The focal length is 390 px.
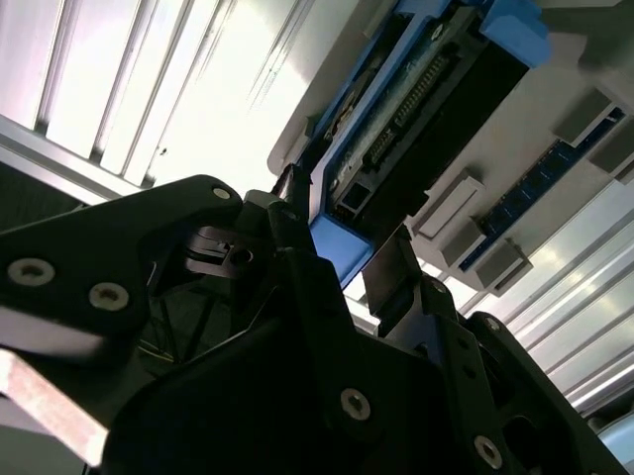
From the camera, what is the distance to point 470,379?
8.1 cm

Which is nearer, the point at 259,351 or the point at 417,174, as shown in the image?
the point at 259,351

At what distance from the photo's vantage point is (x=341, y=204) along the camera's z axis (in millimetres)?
123

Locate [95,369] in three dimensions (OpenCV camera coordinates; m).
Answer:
(-0.034, 0.021, 0.061)

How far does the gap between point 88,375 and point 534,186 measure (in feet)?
0.896

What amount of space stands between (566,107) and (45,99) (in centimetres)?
34.6

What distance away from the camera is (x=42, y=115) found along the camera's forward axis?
0.895 feet

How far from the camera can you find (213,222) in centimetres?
10.0

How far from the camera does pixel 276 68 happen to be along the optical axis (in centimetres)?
25.1

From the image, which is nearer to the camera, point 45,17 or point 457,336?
point 457,336

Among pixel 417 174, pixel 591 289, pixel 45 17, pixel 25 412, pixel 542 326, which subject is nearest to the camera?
pixel 25 412

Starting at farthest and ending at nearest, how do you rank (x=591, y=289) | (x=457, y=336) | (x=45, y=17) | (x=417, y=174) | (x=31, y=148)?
(x=591, y=289), (x=31, y=148), (x=45, y=17), (x=417, y=174), (x=457, y=336)

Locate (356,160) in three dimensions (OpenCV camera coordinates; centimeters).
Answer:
(1.3, -2.4, 12.4)

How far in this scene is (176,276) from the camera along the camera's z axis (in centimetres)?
10.3

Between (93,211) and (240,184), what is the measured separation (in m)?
0.218

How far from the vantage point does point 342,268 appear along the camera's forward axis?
13.0cm

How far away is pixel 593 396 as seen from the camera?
0.395 m

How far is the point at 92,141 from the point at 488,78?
27.2 centimetres

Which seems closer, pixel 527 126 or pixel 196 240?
pixel 196 240

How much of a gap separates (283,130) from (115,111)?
0.385ft

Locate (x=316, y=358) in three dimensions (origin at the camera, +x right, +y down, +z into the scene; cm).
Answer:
(0.0, 2.1, 6.7)

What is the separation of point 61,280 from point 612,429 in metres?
0.472

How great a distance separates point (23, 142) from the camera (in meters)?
0.281
